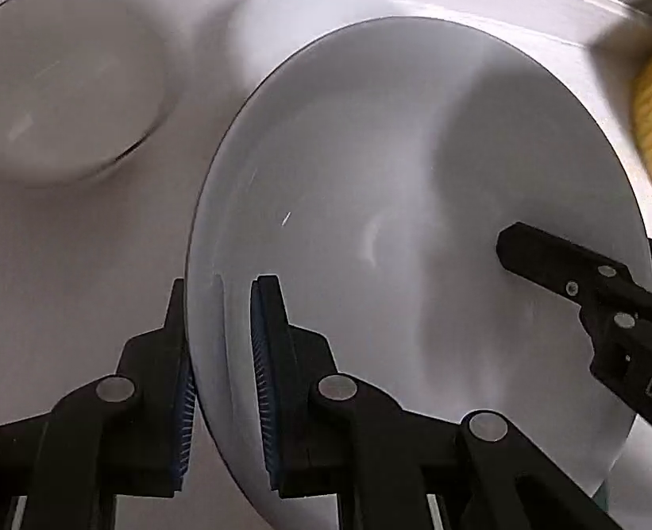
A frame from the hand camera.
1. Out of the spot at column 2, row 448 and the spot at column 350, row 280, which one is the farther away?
the spot at column 350, row 280
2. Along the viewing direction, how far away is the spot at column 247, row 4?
0.31 m
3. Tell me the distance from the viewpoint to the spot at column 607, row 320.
0.14 m
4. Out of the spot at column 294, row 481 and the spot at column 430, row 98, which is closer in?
the spot at column 294, row 481
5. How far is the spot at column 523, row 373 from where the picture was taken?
0.16 m
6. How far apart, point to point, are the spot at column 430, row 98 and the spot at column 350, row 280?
0.06 m
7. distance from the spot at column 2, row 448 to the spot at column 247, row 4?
0.33 m
